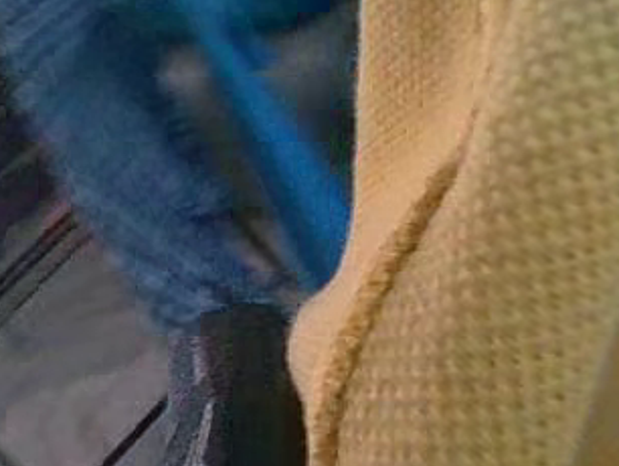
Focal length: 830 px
1. Depth to the spot at x=379, y=290, please. Report lengths in cm. Reply in plain English.
The spot at x=379, y=290 lies at roughly 5.9 centimeters from the camera.
2. How far is the spot at x=320, y=450 from me, looking through this camera in cm? Reply in plain English.
The camera's distance to the spot at x=320, y=450 comes out to 5.9 centimeters.
3. How far from the spot at x=225, y=422 is the spot at x=379, y=290 in cm? Reply in plain English.
The 3D distance between the spot at x=379, y=290 and the spot at x=225, y=422 comes to 1.7 centimeters.
4. Are the camera and the spot at x=371, y=274 less than 10 centimeters apart? Yes or no?
Yes
5. depth from camera for the spot at x=413, y=21
Report lengths in cm. Reply in plain English.
From the look of it, the spot at x=413, y=21 is 6.5 centimeters from the camera.
